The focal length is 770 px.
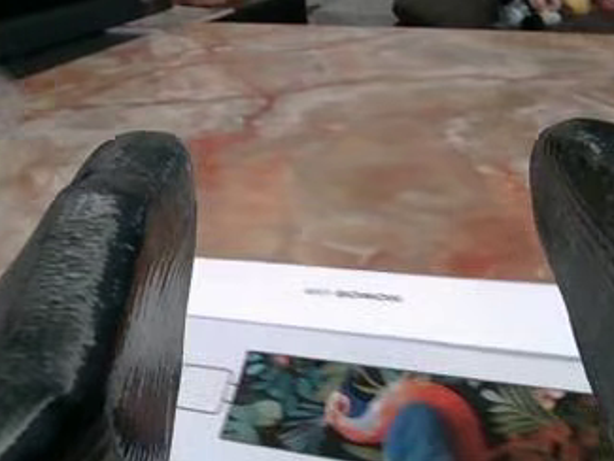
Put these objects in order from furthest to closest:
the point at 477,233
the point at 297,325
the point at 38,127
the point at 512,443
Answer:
the point at 38,127 > the point at 477,233 > the point at 297,325 > the point at 512,443

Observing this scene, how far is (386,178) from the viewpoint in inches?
18.97

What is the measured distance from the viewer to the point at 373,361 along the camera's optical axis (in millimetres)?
259

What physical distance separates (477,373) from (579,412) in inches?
1.29

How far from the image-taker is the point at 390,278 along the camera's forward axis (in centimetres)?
30.6

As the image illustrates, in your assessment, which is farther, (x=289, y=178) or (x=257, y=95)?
(x=257, y=95)

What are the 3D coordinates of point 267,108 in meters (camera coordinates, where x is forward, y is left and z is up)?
(0.634, 0.034, 0.101)

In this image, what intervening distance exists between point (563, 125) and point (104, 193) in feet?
0.182

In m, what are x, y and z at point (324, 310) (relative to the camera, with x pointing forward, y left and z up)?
(0.285, -0.006, -0.030)

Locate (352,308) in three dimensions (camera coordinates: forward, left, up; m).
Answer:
(0.285, -0.017, -0.029)

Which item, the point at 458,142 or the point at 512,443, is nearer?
the point at 512,443

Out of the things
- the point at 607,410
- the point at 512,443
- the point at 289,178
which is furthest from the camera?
the point at 289,178

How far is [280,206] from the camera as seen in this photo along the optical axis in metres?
0.458

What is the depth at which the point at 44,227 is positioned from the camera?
0.068m

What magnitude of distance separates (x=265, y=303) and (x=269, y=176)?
0.218 metres

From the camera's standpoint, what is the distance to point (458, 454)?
0.232m

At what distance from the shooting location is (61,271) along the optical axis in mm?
63

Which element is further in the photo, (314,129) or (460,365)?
(314,129)

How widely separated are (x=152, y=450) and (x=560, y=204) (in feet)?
0.176

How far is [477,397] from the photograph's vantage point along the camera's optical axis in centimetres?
24.2

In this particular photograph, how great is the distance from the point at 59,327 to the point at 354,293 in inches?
9.49

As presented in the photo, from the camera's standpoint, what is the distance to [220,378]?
27.0 centimetres
